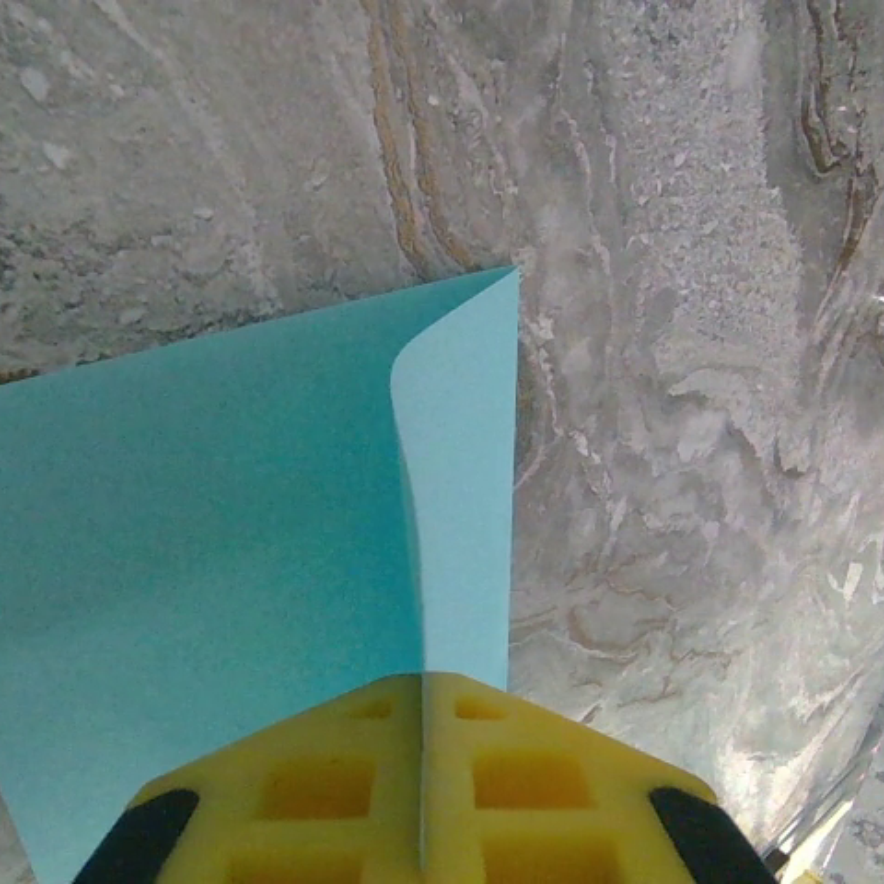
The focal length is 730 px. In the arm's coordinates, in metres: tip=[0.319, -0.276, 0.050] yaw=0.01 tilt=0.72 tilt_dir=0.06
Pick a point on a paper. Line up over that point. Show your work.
Paper: at (175, 544)
Going straight down, the gripper lands at: (284, 601)
Gap right in the image ≈ -0.016 m
Gap up in the image ≈ 0.017 m
Image right, in the arm's axes = (cos(yaw), sin(yaw)) = (cos(0.01), sin(0.01)) = (1.000, 0.010)
Image up, in the arm's axes = (-sin(yaw), cos(yaw)) = (-0.010, 1.000)
Move = gap right × image right + gap up × image up = -0.016 × (1.000, 0.010) + 0.017 × (-0.010, 1.000) = (-0.016, 0.017) m
Goal = tip + move = (0.319, -0.276) + (-0.016, 0.017) = (0.303, -0.259) m
Length of the move = √((-0.016)² + 0.017²) = 0.023 m
Lined up before moving (within 0.02 m)? 0.023 ≥ 0.02, so no
